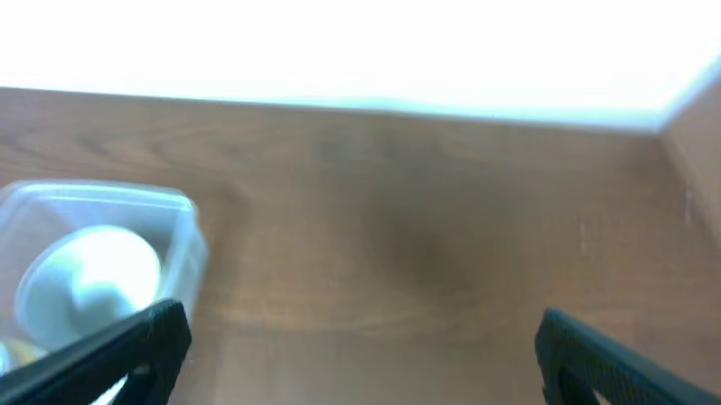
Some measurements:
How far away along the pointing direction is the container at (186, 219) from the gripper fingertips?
Still 10.0 in.

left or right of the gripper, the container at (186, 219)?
Confirmed: left.

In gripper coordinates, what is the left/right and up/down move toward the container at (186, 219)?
Go 6.9 in to the left and 3.9 in down.

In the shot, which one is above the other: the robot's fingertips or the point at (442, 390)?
In the shot, the robot's fingertips are above the point at (442, 390).

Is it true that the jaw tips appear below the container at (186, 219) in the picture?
Yes.

